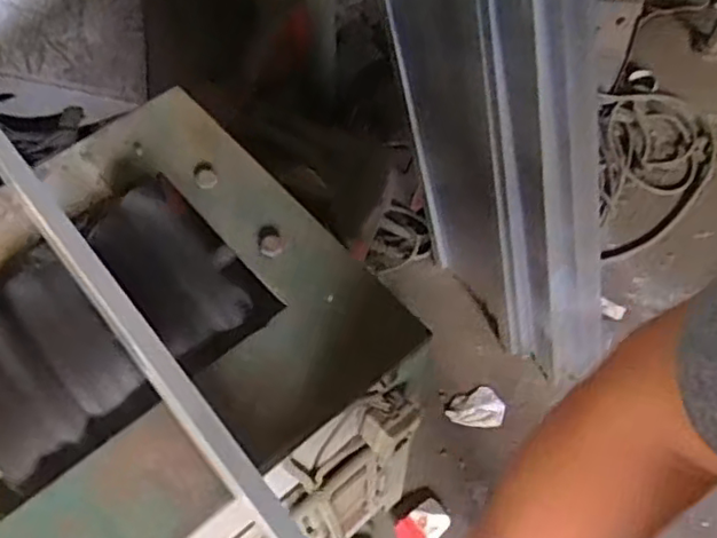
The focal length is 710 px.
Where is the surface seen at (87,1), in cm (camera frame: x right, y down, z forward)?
(-57.8, -57.1, 152.2)

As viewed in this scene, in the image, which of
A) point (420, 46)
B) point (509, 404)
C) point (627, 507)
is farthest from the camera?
point (509, 404)

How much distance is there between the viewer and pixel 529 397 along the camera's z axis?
1489mm

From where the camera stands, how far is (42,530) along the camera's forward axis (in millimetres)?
657

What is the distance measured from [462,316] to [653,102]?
76.9 centimetres

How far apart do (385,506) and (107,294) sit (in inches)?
33.98

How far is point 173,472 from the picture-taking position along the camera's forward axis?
2.281 ft

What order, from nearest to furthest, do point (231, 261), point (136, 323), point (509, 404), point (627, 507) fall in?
point (627, 507), point (136, 323), point (231, 261), point (509, 404)

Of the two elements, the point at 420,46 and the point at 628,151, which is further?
the point at 628,151

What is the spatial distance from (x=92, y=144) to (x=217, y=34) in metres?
0.80

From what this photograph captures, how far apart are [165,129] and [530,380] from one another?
0.95 m

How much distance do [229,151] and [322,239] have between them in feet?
0.57

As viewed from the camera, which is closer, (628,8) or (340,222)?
(340,222)

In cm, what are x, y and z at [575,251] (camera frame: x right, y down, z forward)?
(49.3, -4.0, 161.8)

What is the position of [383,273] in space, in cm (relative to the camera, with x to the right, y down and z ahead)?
(5.5, 0.9, 159.9)

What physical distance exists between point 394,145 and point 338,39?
0.35m

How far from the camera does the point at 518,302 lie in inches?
60.32

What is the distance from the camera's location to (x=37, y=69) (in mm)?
1411

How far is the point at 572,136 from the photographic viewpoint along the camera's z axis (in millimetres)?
1718

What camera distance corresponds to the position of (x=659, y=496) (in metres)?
0.44

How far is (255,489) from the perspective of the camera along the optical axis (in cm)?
60.9

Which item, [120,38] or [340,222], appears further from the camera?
[120,38]

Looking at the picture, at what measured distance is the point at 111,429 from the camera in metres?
0.73
